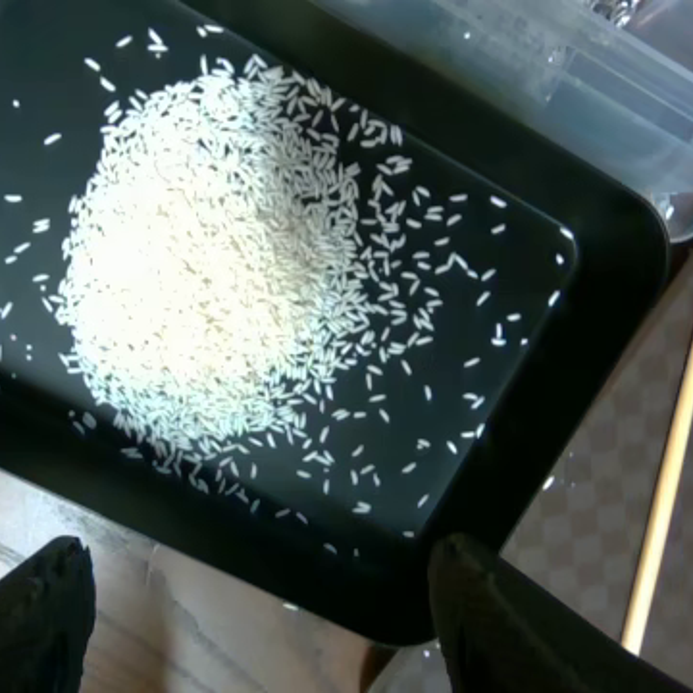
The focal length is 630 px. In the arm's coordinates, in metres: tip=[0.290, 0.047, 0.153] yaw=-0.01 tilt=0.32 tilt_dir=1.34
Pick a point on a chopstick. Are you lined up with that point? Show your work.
Chopstick: pixel (690, 384)
Going straight down, the gripper lands at: (226, 374)
Gap right in the image ≈ 0.201 m
Gap up in the image ≈ -0.004 m
Image right, in the arm's axes = (cos(yaw), sin(yaw)) = (cos(-0.01), sin(-0.01)) = (1.000, -0.010)
Image up, in the arm's axes = (-sin(yaw), cos(yaw)) = (0.010, 1.000)
Move = gap right * image right + gap up * image up = 0.201 * (1.000, -0.010) + (-0.004) * (0.010, 1.000) = (0.201, -0.006) m
New position = tip + move = (0.290, 0.047) + (0.201, -0.006) = (0.491, 0.041) m
Length of the move = sqrt(0.201^2 + (-0.006)^2) = 0.201 m
Lined up (within 0.02 m)? 0.201 >= 0.02, so no
